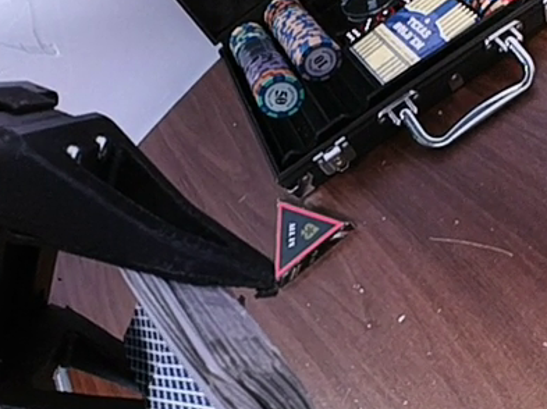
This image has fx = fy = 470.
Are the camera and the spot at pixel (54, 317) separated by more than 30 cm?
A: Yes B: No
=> B
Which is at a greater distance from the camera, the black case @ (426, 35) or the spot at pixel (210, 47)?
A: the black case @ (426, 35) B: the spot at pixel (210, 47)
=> B
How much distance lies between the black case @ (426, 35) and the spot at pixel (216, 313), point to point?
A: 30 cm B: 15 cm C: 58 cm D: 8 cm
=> A
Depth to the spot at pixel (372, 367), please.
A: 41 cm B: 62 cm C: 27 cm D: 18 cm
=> C
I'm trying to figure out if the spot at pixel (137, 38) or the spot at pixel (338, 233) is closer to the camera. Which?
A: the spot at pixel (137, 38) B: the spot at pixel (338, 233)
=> B
